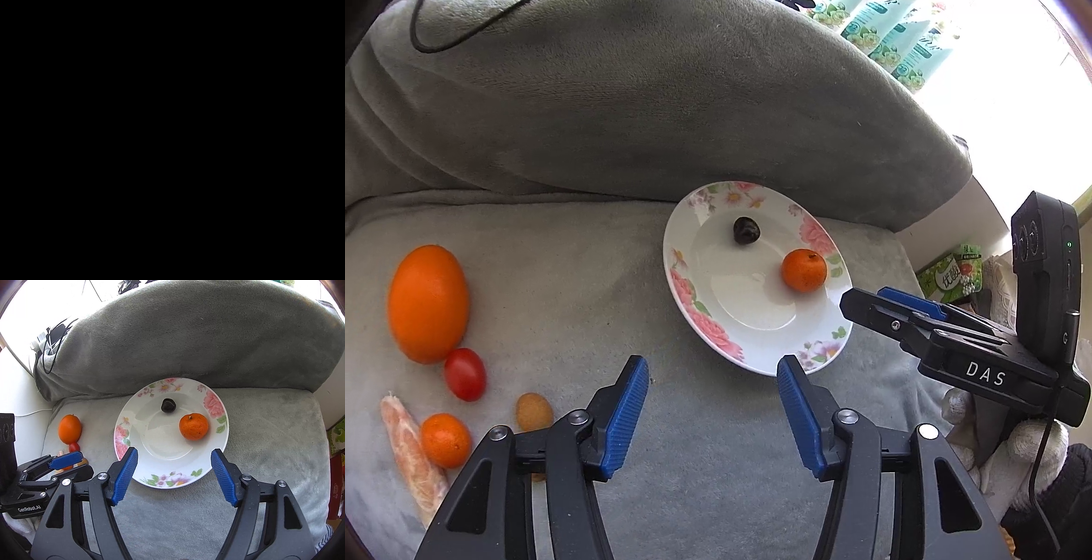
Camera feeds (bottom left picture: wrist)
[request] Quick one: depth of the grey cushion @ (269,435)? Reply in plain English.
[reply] Maybe 0.166 m.
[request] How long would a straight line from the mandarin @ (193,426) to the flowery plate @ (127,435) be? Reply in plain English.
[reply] Just about 0.112 m.
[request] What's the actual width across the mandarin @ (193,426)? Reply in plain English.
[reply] 0.041 m, roughly.
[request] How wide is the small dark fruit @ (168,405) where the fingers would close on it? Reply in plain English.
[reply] Probably around 0.025 m.
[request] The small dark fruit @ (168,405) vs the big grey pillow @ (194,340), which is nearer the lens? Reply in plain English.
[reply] Closer: the big grey pillow
